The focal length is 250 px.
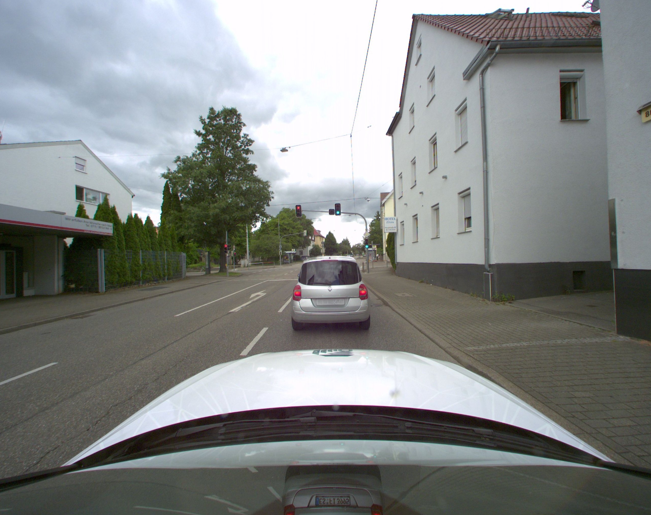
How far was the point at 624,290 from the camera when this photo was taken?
3.80 metres

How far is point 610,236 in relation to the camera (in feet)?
13.0

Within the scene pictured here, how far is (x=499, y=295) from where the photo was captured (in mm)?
6866

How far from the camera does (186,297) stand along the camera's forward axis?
438 inches

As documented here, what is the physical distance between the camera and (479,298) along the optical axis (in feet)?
24.3

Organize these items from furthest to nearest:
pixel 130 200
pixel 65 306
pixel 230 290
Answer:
1. pixel 130 200
2. pixel 230 290
3. pixel 65 306

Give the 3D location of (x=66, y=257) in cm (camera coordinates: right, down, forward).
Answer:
(-1315, 2, 1269)

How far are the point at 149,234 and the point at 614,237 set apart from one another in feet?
66.2

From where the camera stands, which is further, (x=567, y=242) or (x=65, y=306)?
(x=65, y=306)

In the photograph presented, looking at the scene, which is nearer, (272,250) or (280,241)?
(272,250)

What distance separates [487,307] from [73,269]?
59.2ft

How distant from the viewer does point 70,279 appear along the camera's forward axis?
41.6ft

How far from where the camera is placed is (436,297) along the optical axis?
795 cm

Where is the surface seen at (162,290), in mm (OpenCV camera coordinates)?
(-8847, 1733, 13466)

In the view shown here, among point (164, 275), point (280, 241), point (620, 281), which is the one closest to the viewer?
point (620, 281)

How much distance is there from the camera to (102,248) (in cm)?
1260

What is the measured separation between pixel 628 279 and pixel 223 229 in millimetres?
28656

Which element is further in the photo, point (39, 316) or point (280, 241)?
point (280, 241)

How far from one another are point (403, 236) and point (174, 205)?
2265cm

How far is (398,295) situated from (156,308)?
8.41m

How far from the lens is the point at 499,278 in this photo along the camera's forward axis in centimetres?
687

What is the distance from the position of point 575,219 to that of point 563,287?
6.37 ft

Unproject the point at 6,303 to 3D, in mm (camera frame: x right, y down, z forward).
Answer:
(-12631, 1781, 9933)
